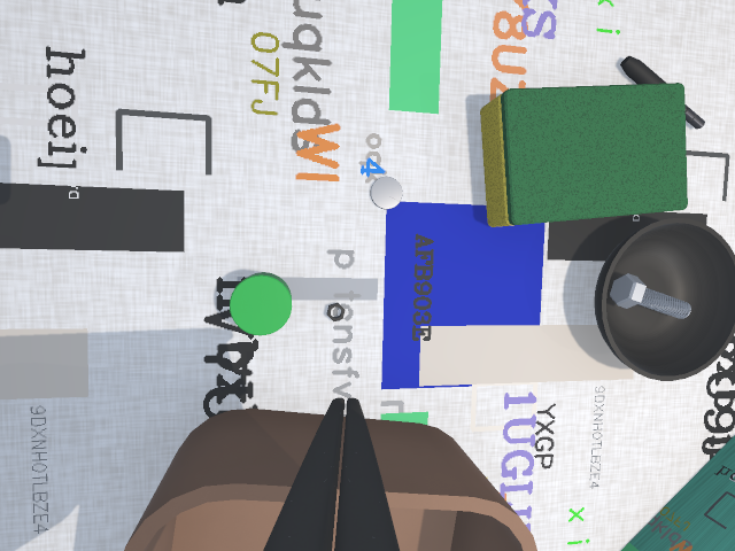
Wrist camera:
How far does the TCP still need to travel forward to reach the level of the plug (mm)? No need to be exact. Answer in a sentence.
The fingertips would draw even with the plug after a forward move of 186 mm.
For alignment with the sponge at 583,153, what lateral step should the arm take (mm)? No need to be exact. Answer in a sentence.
The off-center distance of the sponge at 583,153 from the gripper centerline is 128 mm right.
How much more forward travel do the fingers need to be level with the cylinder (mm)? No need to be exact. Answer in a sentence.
Looking down the gripper's axis, the fingertips are behind the cylinder by 86 mm.
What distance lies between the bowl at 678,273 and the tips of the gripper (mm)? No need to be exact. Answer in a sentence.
The separation between the fingertips and the bowl measures 266 mm.
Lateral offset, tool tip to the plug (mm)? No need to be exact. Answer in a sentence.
Measured left/right from the fingertips, the plug sits 182 mm right.
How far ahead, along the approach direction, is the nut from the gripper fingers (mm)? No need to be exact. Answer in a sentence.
The forward offset of the nut from the gripper's fingertips along the gripper's pointing direction is 110 mm.
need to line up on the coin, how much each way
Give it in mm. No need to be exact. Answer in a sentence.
The alignment correction needed for the coin in the gripper's frame is 17 mm right and 42 mm up.
